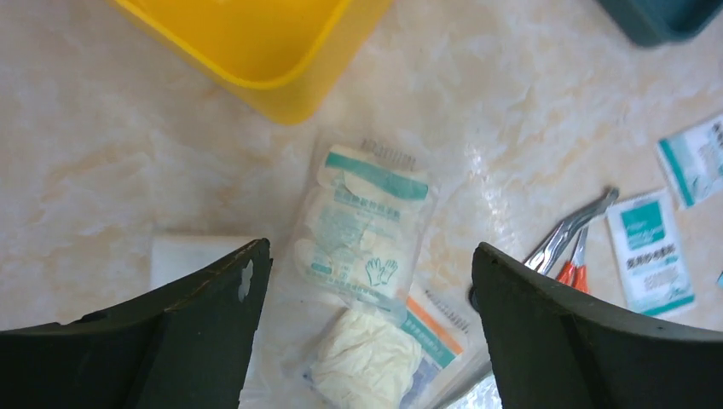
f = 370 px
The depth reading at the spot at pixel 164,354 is 7.5 cm.
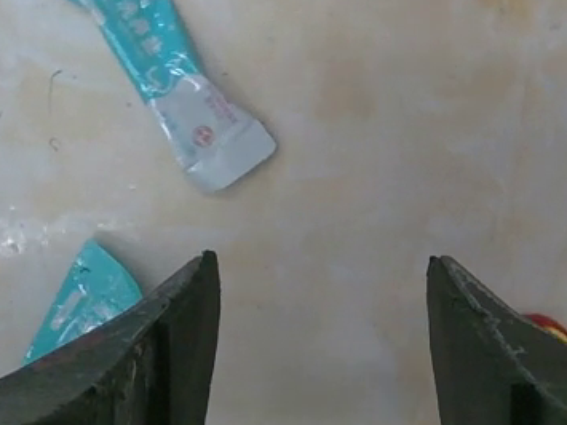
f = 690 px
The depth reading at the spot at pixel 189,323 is 12.1 cm.
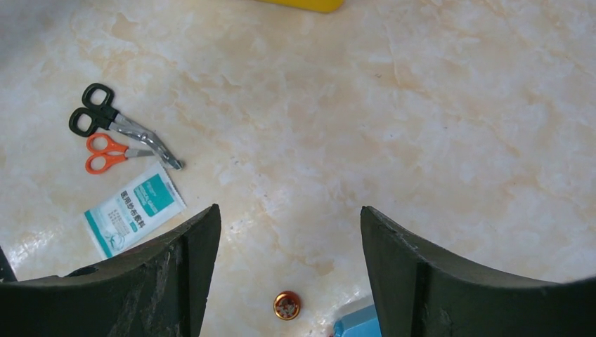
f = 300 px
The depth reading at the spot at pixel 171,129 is 32.9 cm.
